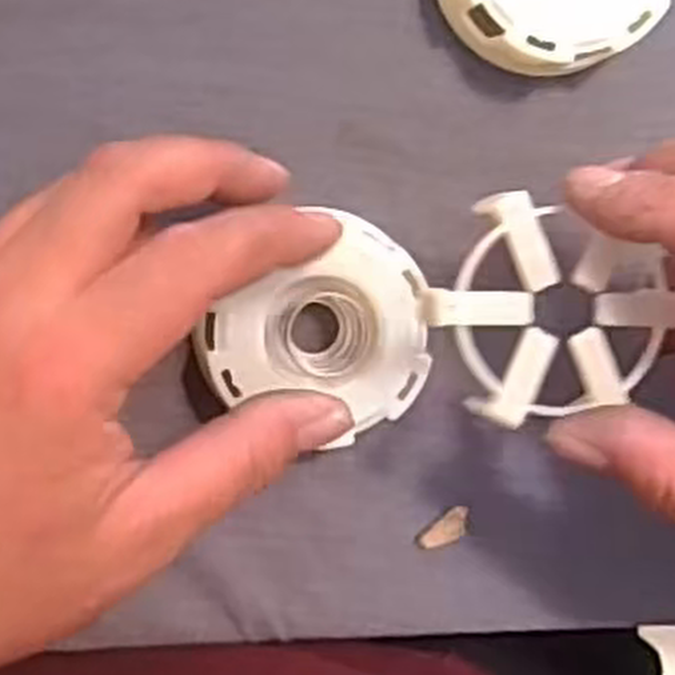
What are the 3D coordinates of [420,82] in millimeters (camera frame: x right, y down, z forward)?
(24, -75, 312)

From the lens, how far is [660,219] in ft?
0.831

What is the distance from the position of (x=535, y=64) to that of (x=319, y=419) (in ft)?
0.391

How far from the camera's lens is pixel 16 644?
24.7 cm

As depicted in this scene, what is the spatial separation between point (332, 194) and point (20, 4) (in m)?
0.105

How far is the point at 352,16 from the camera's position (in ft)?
0.994

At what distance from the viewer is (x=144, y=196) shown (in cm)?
25.7

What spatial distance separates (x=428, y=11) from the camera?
309mm

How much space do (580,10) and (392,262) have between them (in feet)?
0.287

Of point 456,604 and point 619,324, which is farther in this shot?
point 456,604

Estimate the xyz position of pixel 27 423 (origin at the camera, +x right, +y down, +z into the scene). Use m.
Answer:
(-0.069, 0.019, 0.230)

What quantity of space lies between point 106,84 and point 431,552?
17.0 cm

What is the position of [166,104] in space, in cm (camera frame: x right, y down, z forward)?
(-4.9, -6.7, 29.8)

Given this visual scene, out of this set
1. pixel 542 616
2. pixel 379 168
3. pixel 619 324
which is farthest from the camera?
pixel 542 616

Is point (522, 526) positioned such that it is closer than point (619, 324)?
No

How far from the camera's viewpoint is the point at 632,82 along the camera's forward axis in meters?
0.326

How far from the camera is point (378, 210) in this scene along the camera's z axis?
0.315 m

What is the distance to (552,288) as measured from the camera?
274 millimetres

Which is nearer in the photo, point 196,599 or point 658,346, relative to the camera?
point 658,346

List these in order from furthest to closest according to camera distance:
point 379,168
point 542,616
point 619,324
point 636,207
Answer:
point 542,616
point 379,168
point 619,324
point 636,207

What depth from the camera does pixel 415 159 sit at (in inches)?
12.41

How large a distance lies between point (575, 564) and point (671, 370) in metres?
0.070

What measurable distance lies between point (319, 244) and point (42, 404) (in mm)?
84
